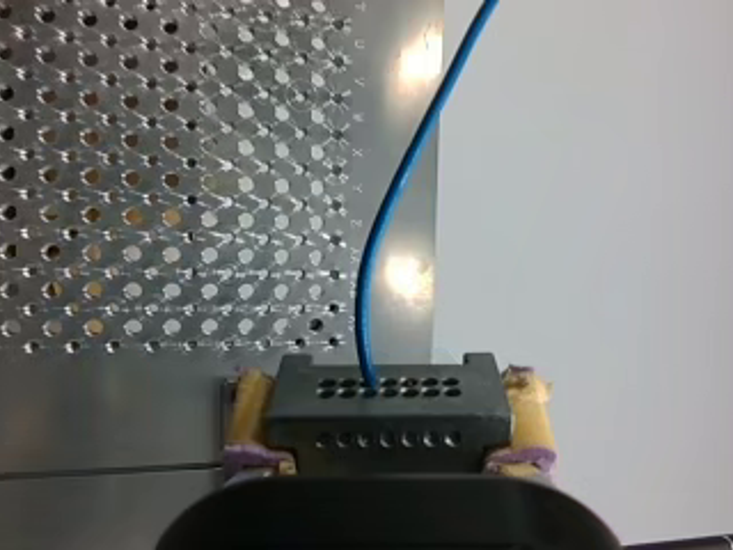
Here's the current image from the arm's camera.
<question>Work out how much farther the spot at x=692, y=79 lies from the camera than the spot at x=122, y=480 does.</question>
<answer>0.109 meters</answer>
<question>What's the camera depth reading for the spot at x=24, y=214?</question>
<answer>0.373 meters</answer>
<question>Which has the lower depth value, the spot at x=12, y=480 or the spot at x=727, y=177?</question>
<answer>The spot at x=12, y=480</answer>
